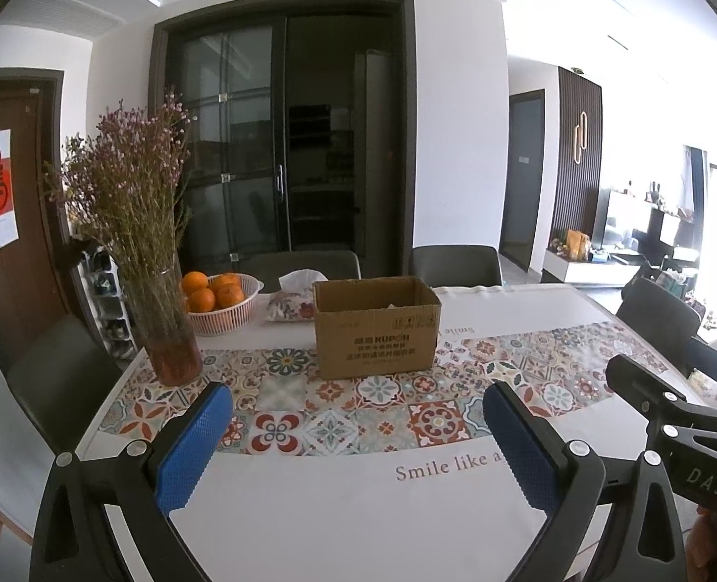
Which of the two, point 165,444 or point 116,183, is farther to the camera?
point 116,183

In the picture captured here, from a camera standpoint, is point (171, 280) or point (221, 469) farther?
point (171, 280)

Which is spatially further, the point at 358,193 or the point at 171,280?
the point at 358,193

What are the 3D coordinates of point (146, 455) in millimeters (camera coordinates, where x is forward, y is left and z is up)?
(62, 61, -47)

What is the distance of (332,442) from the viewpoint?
452mm

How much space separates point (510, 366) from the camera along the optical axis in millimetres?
611

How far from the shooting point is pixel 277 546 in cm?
27.8

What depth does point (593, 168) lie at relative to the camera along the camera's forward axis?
2312mm

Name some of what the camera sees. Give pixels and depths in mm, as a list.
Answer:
- table (361, 531): 307 mm
- open brown cardboard box (376, 328): 548 mm
- floral tissue pouch (289, 303): 780 mm

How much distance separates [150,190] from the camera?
15.90 inches

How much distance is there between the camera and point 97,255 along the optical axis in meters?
1.388

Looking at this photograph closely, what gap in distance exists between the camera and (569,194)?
2468 millimetres

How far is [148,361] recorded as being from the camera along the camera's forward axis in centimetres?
60.8

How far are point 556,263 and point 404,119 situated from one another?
6.896 ft

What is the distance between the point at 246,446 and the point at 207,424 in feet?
1.384

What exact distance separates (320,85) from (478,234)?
138.6cm

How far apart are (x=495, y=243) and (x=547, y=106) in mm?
1992

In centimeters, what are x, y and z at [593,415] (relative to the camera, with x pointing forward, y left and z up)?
(44.3, -47.9, -24.9)
